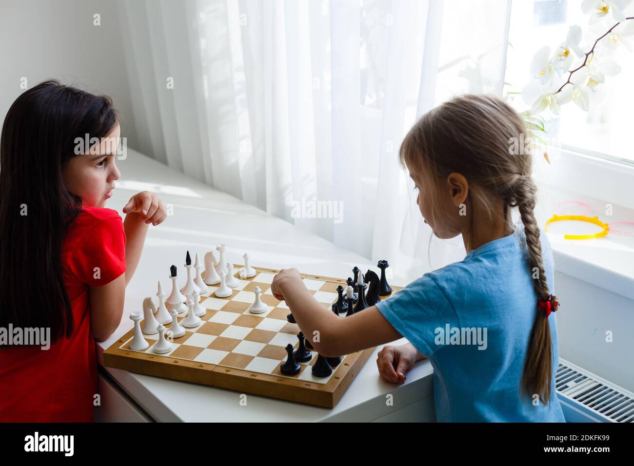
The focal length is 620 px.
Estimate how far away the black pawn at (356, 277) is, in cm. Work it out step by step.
Opposite edges: (355, 266), (355, 292)
Actual size ≈ 5.6 cm
Size in the image = 292 - 266 = 26 px
Distance = focal length · actual size / size in the image = 620 · 5.6 / 26 = 133.5 cm
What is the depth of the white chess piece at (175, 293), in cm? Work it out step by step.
Opposite edges: (176, 266), (175, 309)
Actual size ≈ 9.1 cm
Size in the image = √((176 - 175)² + (309 - 266)²) = 43 px
Distance = focal length · actual size / size in the image = 620 · 9.1 / 43 = 131.2 cm
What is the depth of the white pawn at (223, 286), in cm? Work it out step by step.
Opposite edges: (223, 272), (223, 298)
Actual size ≈ 5.6 cm
Size in the image = 298 - 272 = 26 px
Distance = focal length · actual size / size in the image = 620 · 5.6 / 26 = 133.5 cm
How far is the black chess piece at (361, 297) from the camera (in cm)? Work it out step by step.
Opposite edges: (357, 283), (360, 311)
Actual size ≈ 5.5 cm
Size in the image = √((360 - 357)² + (311 - 283)²) = 28 px
Distance = focal length · actual size / size in the image = 620 · 5.5 / 28 = 121.8 cm
